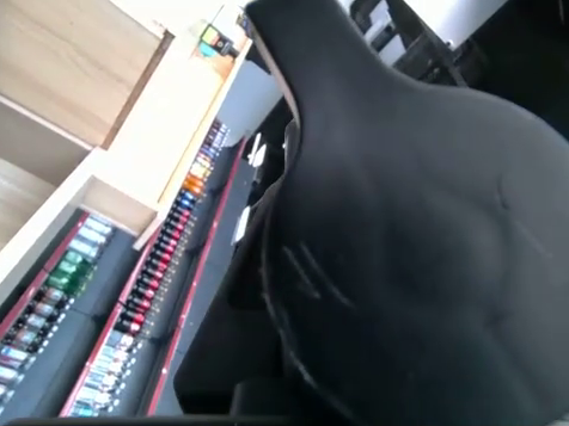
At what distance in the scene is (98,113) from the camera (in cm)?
82.6

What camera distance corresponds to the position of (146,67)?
746mm

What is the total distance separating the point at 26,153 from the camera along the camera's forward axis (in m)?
0.889

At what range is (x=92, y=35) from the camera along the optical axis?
2.389ft

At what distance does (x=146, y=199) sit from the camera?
0.952 meters

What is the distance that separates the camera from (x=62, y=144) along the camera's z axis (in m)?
0.871

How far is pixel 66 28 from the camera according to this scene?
28.51 inches

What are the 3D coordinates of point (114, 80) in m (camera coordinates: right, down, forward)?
(-0.326, -0.256, 0.777)

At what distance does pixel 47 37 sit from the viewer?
0.738m

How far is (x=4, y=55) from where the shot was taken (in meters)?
0.769

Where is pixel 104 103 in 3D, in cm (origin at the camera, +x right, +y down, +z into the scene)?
(-35.8, -22.1, 81.0)
